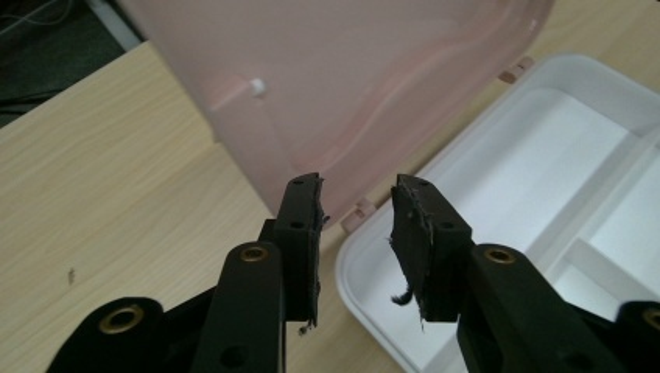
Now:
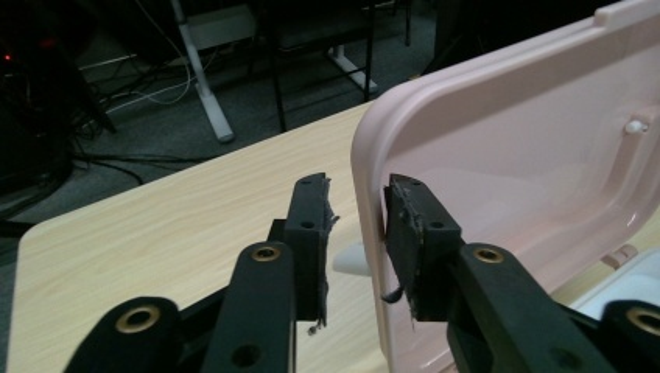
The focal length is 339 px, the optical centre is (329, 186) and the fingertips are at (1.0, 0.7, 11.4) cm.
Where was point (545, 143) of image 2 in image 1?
out of view
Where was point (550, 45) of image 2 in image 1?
out of view
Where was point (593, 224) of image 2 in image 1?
[494, 42]
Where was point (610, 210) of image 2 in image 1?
[508, 22]
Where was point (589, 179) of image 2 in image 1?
out of view
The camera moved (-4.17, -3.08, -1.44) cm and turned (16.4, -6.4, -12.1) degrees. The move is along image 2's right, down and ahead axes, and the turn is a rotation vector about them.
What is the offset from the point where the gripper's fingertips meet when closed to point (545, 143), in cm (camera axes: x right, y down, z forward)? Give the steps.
In image 1: out of view, so can't triangulate
Depth ≈ 18.6 cm
Right of the camera = (x - centre x) * depth / focal length = (545 - 329) * 18.6 / 339 = 11.9 cm
Down from the camera = (y - centre y) * depth / focal length = (143 - 186) * 18.6 / 339 = -2.4 cm
Offset = (right, down, depth) - fingertips = (11.9, -2.4, 18.6) - (1.0, 0.7, 11.4) = (10.9, -3.1, 7.2) cm
Would closing now pinch that exact spot? no
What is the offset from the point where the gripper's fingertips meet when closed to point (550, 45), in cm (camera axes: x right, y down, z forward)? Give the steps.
In image 1: out of view, so can't triangulate
Depth ≈ 12.6 cm
Right of the camera = (x - centre x) * depth / focal length = (550 - 329) * 12.6 / 339 = 8.2 cm
Down from the camera = (y - centre y) * depth / focal length = (45 - 186) * 12.6 / 339 = -5.2 cm
Offset = (right, down, depth) - fingertips = (8.2, -5.2, 12.6) - (1.0, 0.7, 11.4) = (7.2, -5.9, 1.2) cm
Would closing now pinch that exact spot? no
